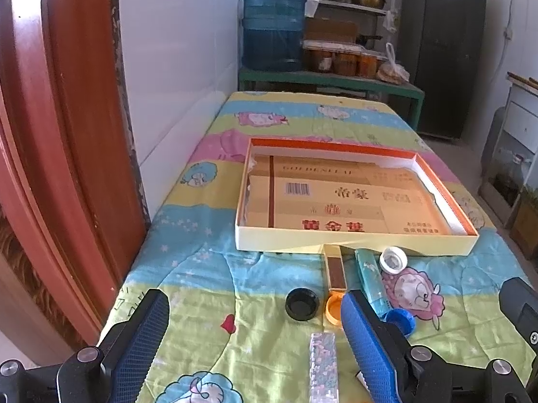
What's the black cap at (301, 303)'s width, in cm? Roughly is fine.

3 cm

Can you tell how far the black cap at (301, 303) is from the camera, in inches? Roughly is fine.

10 in

